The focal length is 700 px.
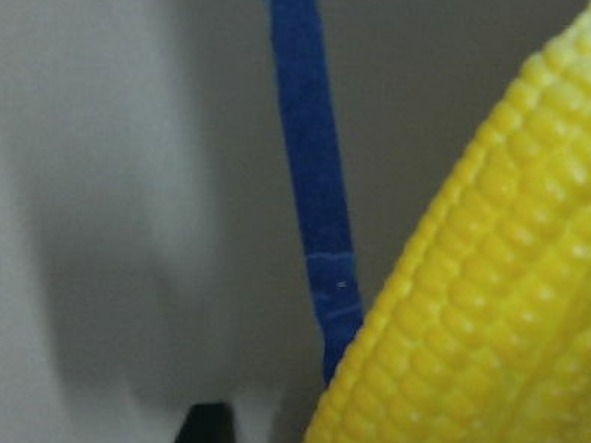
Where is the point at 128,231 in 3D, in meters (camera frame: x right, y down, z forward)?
(-0.035, 0.002, 0.155)

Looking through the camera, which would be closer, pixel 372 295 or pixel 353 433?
pixel 353 433

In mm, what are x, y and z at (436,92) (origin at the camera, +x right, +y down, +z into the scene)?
(28, -26, 137)

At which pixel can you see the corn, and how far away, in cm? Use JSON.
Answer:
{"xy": [551, 260], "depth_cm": 10.0}

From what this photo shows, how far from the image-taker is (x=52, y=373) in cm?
17.0

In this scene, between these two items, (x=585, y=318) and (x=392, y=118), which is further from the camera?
(x=392, y=118)

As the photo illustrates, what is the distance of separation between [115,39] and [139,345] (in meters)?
0.069

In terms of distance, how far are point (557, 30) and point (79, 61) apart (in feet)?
0.310

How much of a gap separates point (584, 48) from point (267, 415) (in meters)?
0.113

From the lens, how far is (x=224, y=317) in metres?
0.161

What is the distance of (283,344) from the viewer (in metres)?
0.163

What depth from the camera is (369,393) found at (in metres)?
0.118

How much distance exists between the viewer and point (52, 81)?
0.143 meters

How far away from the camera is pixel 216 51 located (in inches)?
5.42

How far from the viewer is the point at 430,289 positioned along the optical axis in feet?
0.363

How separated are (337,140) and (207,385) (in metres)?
0.067

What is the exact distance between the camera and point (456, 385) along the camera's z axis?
0.353 ft
